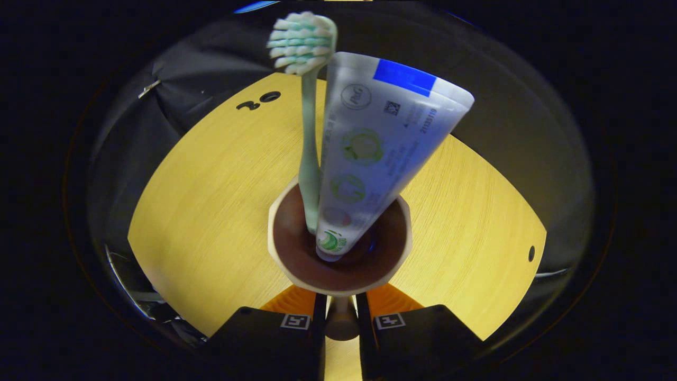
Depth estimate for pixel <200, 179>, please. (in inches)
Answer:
14 inches
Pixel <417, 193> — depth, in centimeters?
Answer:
38 centimeters
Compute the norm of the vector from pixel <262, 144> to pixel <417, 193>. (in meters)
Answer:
0.42 meters
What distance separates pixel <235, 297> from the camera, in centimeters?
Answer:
27 centimeters
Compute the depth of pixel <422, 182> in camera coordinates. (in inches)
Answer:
15 inches
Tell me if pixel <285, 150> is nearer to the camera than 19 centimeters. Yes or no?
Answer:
no
